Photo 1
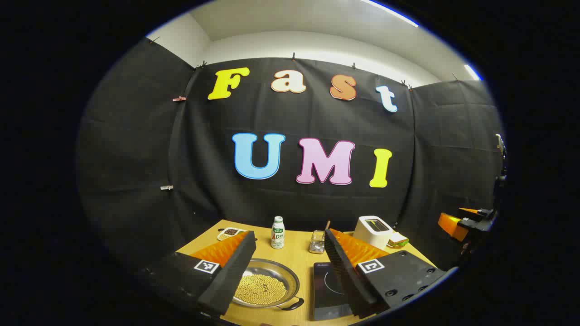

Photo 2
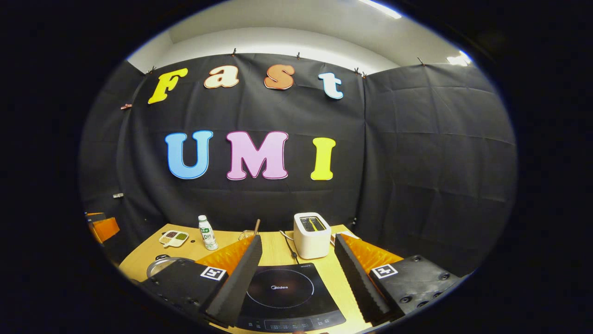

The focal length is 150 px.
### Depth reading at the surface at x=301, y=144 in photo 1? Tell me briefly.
The surface at x=301, y=144 in photo 1 sits about 86.2 cm away.

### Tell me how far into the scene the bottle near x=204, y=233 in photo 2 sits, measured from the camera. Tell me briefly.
Somewhere near 51.2 cm.

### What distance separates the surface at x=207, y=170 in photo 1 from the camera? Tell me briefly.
The camera is 83.9 cm from the surface at x=207, y=170 in photo 1.

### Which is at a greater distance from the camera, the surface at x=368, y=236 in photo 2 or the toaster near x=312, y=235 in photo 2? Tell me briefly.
The surface at x=368, y=236 in photo 2, by depth.

